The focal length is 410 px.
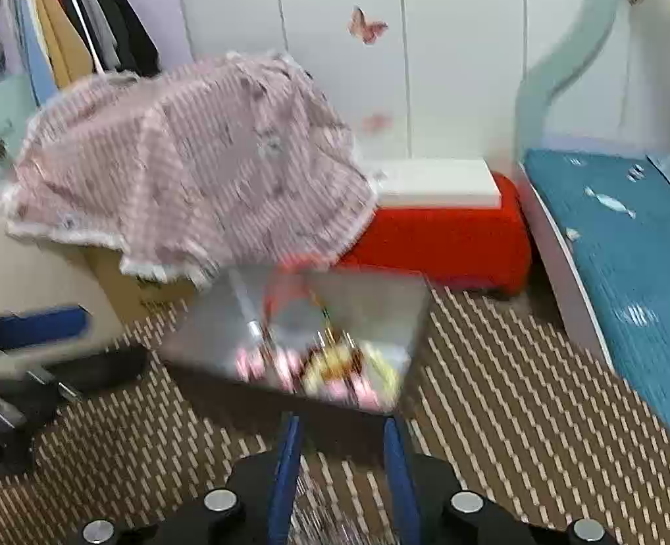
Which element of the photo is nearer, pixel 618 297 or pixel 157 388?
pixel 157 388

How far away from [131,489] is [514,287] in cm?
127.4

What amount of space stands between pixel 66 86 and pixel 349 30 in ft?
2.875

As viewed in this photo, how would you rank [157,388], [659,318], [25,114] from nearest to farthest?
[157,388] → [659,318] → [25,114]

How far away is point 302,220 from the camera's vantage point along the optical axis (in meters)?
1.170

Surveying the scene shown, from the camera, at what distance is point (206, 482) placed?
21.4 centimetres

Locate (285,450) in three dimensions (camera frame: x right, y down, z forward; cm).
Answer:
(-1.2, 4.3, 9.3)

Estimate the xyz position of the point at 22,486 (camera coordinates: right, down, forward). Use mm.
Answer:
(-246, 155, 211)

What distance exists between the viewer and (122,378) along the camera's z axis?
132 mm

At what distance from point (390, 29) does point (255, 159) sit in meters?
0.647

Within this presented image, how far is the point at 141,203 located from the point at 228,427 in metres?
0.598

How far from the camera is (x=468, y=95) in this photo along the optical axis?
123.8 centimetres

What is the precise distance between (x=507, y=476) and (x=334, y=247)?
1.033 metres

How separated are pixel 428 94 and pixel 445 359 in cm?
122.7

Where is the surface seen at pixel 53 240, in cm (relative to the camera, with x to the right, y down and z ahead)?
(-72.2, -10.6, 86.7)

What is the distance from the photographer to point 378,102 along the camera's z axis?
1.318 meters

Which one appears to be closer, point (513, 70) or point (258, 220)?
point (258, 220)

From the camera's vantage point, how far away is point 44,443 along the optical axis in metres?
0.245

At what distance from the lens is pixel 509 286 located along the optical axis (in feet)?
4.112

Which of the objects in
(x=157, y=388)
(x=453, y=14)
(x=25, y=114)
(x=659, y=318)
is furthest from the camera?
(x=453, y=14)

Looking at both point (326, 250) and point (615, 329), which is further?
point (326, 250)

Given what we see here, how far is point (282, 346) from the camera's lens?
28.8cm

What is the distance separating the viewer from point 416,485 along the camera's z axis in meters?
0.082
